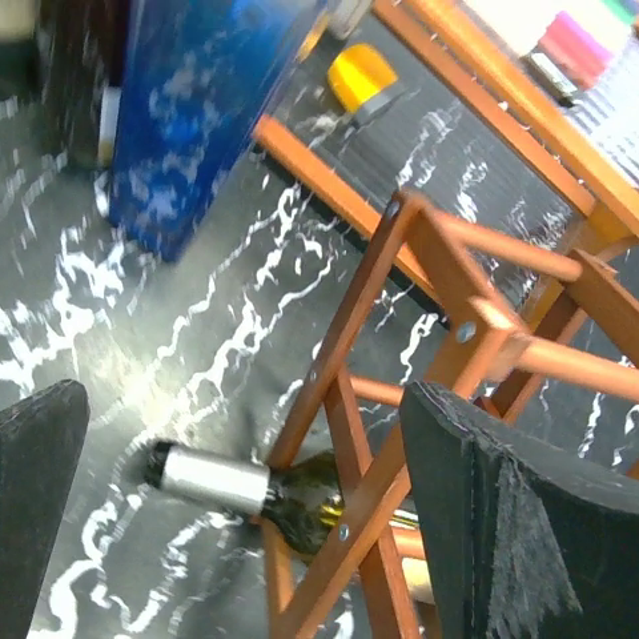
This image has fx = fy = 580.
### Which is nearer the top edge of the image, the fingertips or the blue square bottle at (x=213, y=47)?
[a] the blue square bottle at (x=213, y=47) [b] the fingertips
[a] the blue square bottle at (x=213, y=47)

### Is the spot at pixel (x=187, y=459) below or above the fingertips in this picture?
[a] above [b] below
[b] below

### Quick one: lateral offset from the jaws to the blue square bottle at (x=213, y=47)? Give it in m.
0.013 m left

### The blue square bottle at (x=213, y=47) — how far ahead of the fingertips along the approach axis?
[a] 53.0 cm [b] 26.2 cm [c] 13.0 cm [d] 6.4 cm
[c] 13.0 cm

